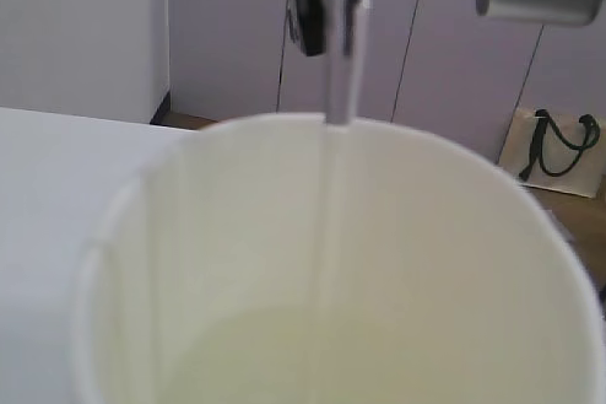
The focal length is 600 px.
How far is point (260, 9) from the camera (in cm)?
202.1
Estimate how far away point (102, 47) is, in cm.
134.7
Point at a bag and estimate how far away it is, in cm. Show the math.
Position in the image: (559, 152)
Endpoints: (551, 190), (565, 116)
Size in pixels = √((565 - 551)² + (190 - 116)²) = 75 px
Real size ≈ 26.6 cm
Distance = focal length × real size / size in pixels = 600 × 26.6 / 75 = 212.8 cm
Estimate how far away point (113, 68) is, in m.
1.449
